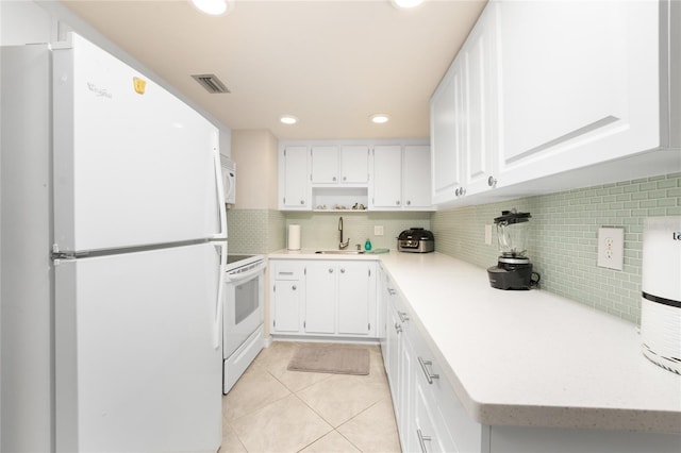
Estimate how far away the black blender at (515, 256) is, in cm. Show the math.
Edges: (514, 210), (514, 290)
Real size ~ 37.6 cm
Apparent size = 290 - 210 = 80 px
Focal length ~ 280 px
Depth = focal length * real size / apparent size = 280 * 37.6 / 80 = 131.6 cm
